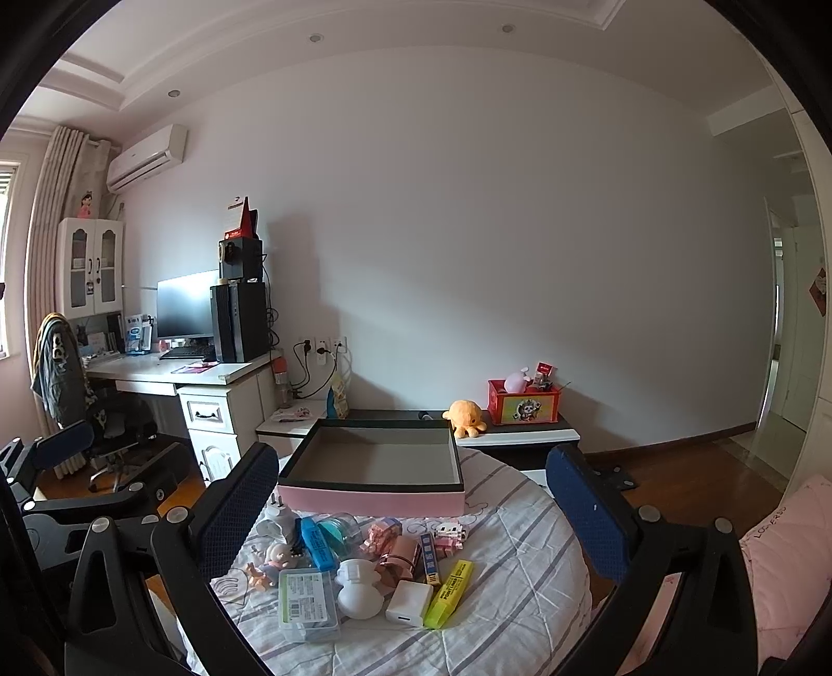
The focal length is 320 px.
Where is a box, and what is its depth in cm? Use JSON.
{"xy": [365, 468], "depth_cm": 55.1}
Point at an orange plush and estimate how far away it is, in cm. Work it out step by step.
Pixel: (463, 414)
Opposite edges: (455, 402), (477, 436)
Span in pixels = √((477 - 455)² + (436 - 402)²) = 40 px
Physical span ≈ 17.6 cm
Depth = focal length · physical span / span in pixels = 320 · 17.6 / 40 = 140.8 cm
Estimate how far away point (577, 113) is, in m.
1.273
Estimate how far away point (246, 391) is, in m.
1.255
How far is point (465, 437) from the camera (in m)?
1.324
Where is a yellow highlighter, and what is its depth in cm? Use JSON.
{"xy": [446, 601], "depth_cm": 25.8}
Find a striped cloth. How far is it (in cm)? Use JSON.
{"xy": [521, 613], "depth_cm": 23.8}
